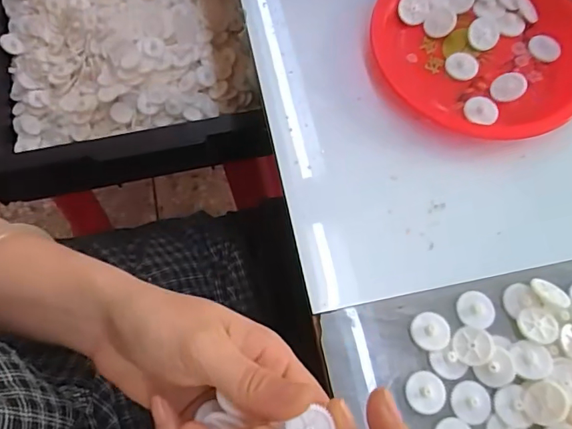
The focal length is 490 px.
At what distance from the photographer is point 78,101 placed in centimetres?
50.9

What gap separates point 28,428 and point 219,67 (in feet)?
1.27

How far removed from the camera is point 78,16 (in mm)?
520

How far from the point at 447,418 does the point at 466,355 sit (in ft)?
0.12

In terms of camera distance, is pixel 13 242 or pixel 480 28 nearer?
pixel 13 242

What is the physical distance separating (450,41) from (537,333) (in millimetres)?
209

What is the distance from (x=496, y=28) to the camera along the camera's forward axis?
34.7 cm

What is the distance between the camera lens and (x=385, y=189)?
0.31 metres

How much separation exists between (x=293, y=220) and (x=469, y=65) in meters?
0.17

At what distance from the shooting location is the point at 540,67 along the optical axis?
0.35m

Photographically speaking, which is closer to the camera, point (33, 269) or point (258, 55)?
point (33, 269)

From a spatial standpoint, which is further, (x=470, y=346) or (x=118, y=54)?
(x=118, y=54)

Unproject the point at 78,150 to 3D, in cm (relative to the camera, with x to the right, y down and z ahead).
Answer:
(-17.9, -5.6, 42.3)

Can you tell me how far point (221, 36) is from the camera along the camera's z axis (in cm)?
52.4

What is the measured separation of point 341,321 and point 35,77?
0.45 metres

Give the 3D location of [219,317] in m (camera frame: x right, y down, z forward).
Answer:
(-0.032, 0.050, 0.236)

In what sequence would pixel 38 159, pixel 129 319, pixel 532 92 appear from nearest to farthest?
pixel 129 319 < pixel 532 92 < pixel 38 159

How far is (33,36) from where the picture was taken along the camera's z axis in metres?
0.55

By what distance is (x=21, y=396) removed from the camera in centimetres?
20.4

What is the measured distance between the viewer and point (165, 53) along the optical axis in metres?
0.49

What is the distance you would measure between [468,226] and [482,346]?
74 mm

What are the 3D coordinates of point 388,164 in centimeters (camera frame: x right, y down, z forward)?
(6.7, -3.2, 31.9)

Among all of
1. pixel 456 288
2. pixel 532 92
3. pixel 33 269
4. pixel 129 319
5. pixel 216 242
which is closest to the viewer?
pixel 129 319
